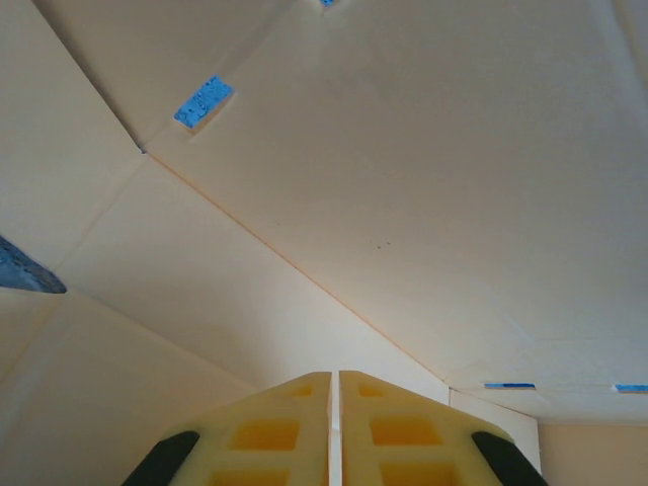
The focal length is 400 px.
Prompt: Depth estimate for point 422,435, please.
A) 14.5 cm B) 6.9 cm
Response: B

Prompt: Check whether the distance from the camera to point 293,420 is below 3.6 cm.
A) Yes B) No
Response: B

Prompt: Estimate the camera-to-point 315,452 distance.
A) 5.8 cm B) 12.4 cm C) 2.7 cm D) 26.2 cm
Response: A

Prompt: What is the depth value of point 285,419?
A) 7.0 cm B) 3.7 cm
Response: A

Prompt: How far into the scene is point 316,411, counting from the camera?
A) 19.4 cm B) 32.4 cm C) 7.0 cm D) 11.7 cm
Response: C

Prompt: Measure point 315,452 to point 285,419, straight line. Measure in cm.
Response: 1.3 cm

